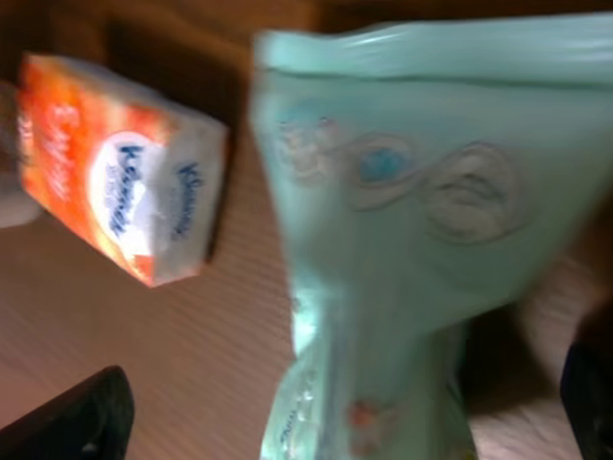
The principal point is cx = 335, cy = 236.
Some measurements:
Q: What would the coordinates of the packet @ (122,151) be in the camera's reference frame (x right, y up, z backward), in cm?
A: (-5.9, 2.4, -11.9)
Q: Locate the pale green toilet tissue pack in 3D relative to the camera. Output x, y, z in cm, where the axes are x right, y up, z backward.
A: (2.4, 2.1, -8.8)
